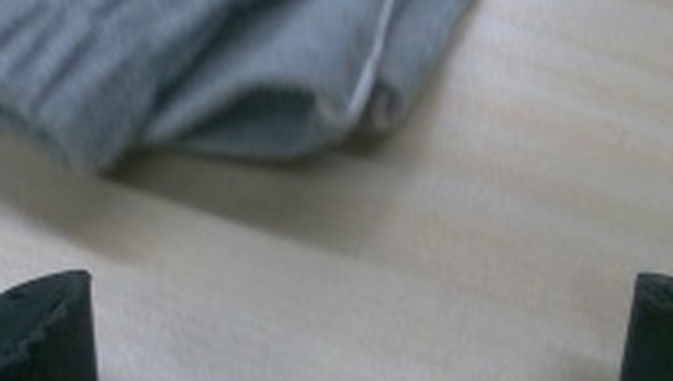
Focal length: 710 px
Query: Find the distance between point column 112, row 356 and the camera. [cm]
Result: roughly 11 centimetres
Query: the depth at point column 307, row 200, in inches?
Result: roughly 5 inches
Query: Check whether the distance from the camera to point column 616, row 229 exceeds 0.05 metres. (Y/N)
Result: Y
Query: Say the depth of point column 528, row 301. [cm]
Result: roughly 12 centimetres
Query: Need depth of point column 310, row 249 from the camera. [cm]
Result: roughly 13 centimetres
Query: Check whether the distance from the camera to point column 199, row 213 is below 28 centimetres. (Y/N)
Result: Y
